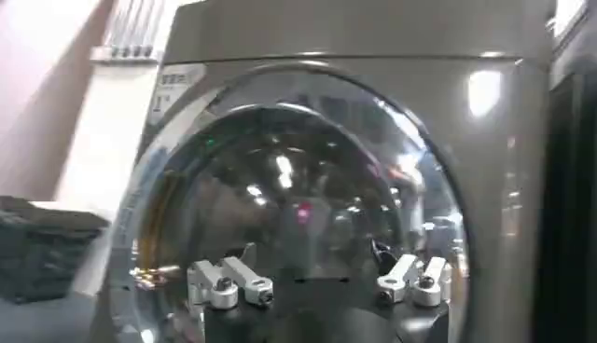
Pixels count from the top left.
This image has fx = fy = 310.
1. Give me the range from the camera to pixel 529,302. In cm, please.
Approx. 32.4 cm
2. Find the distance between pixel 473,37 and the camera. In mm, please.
Approx. 389 mm
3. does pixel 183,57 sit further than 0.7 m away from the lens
No
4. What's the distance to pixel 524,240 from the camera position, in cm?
Approx. 32.9 cm
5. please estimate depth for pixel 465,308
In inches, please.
Approx. 12.7 in
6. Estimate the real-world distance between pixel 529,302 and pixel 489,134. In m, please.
Approx. 0.189 m
